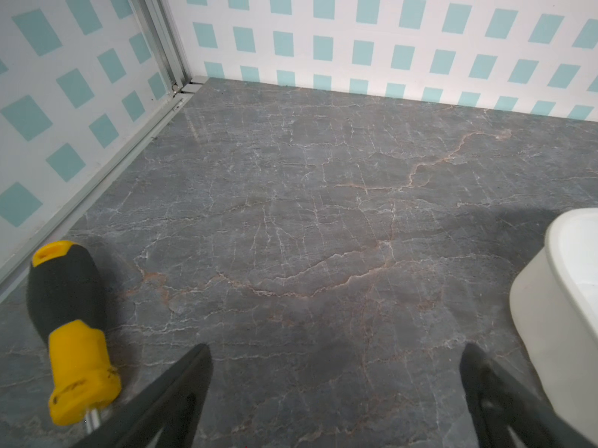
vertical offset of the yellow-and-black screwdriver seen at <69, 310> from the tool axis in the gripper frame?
Down 0.8 inches
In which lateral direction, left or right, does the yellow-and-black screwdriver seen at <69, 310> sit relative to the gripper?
left
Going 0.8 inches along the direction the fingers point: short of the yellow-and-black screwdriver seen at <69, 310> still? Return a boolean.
True
